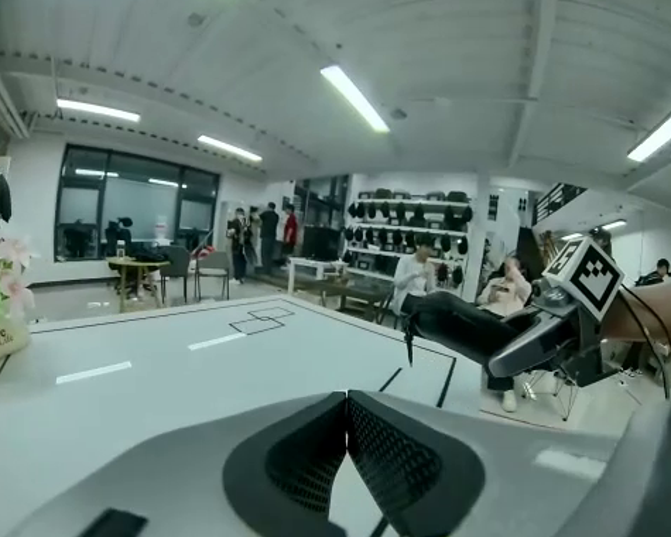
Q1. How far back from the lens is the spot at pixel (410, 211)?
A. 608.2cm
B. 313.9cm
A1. B

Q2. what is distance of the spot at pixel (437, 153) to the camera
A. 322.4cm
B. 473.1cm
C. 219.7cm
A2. A

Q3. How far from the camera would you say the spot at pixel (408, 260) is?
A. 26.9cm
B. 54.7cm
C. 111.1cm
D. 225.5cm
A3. D

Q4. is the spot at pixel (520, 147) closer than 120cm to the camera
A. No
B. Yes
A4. A

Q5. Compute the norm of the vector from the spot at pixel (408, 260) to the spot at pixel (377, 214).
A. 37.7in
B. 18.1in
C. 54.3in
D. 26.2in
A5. C

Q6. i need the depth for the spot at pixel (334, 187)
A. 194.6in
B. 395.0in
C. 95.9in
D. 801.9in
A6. A

